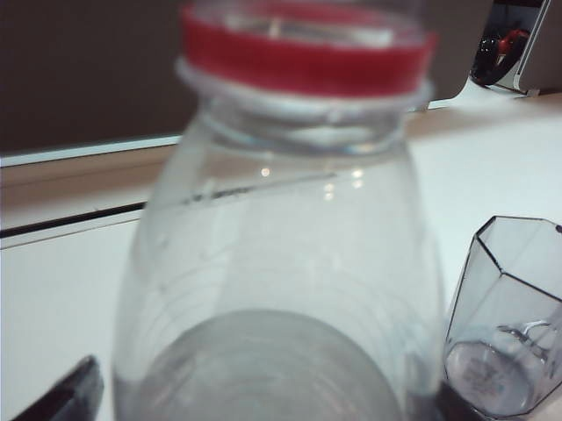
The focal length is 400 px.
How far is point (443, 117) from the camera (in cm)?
76.2
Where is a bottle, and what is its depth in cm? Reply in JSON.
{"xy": [282, 262], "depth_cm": 35.7}
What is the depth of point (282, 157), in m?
0.520
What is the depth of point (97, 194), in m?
0.412
